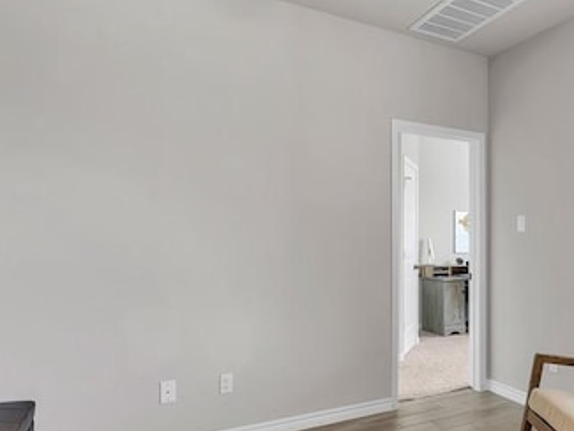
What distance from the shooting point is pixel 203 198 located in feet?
9.66

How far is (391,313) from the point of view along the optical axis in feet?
10.9

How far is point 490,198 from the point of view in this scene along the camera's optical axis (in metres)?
3.72

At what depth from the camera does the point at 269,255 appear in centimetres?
306

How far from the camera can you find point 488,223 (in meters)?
3.73

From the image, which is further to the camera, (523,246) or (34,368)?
(523,246)

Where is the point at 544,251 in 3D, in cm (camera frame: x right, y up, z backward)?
(190, -26, -317)

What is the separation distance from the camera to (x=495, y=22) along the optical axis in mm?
3176

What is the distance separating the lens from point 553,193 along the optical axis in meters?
3.12

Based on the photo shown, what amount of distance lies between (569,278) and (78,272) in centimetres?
305

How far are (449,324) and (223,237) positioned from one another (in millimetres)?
4014

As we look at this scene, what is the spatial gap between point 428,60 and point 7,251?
298cm

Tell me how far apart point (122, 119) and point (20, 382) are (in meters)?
1.45

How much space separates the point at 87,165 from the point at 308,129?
1.30 metres

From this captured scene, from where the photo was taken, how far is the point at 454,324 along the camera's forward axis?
5.85 meters

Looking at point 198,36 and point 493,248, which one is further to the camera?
point 493,248

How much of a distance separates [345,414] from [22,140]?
2487 millimetres

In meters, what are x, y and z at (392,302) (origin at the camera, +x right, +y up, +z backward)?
(0.79, -0.64, -3.33)

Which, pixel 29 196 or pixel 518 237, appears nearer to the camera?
pixel 29 196

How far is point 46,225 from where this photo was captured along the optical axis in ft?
8.78

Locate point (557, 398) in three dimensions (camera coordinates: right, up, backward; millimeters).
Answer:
(1315, -888, -2041)
